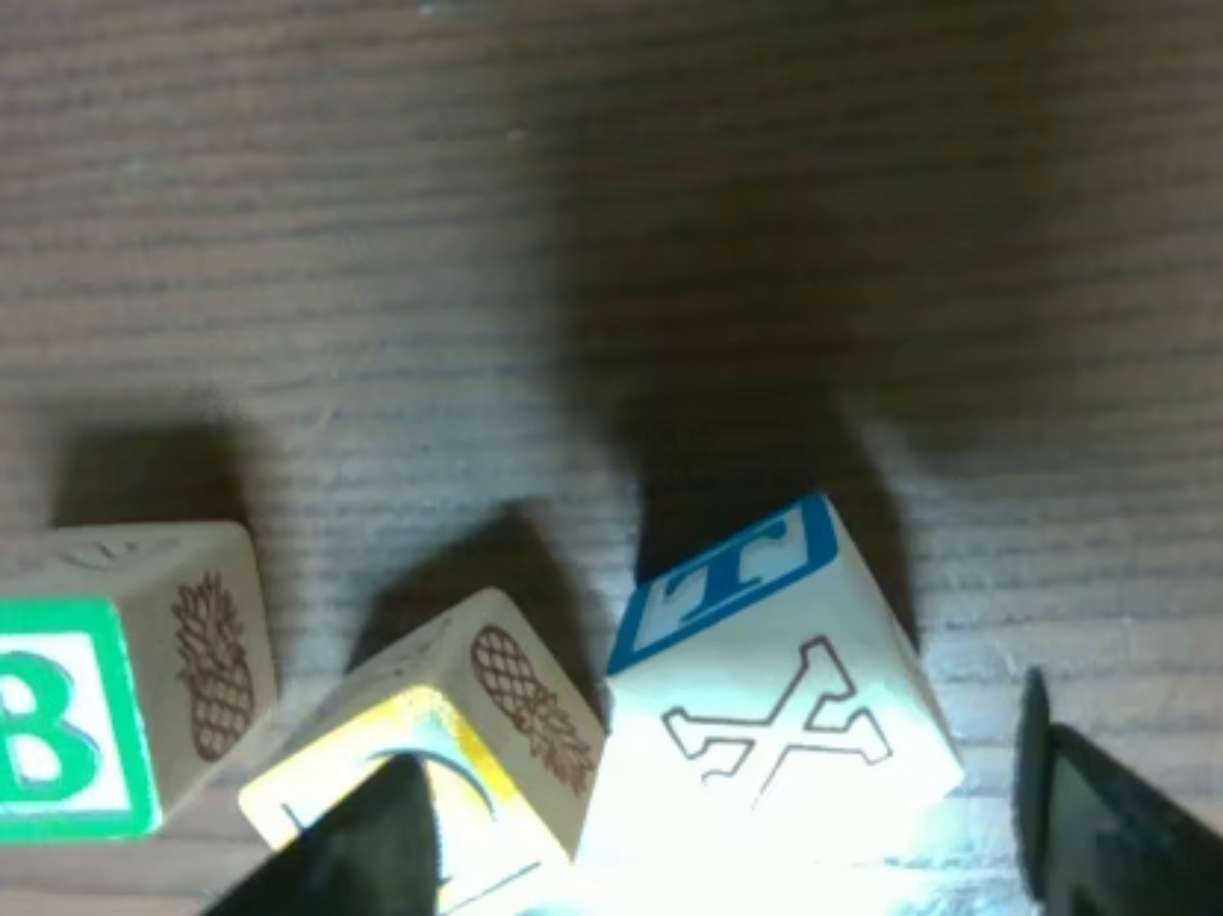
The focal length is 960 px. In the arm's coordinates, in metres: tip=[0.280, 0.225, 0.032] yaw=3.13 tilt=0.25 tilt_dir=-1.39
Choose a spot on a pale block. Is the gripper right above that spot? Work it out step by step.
Pale block: at (75, 658)
Going straight down, the gripper lands at: (712, 781)
Gap right in the picture ≈ -0.071 m
Gap up in the picture ≈ 0.012 m
Picture right, in the arm's axes = (cos(yaw), sin(yaw)) = (cos(3.13), sin(3.13)) = (-1.000, 0.012)
Picture up, in the arm's axes = (-sin(yaw), cos(yaw)) = (-0.012, -1.000)
Move = gap right × picture right + gap up × picture up = -0.071 × (-1.000, 0.012) + 0.012 × (-0.012, -1.000) = (0.071, -0.013) m
Target = tip + move = (0.280, 0.225) + (0.071, -0.013) = (0.351, 0.212) m
Distance to move = √(0.071² + (-0.013)²) = 0.072 m
Lined up (within 0.02 m)? 0.072 ≥ 0.02, so no
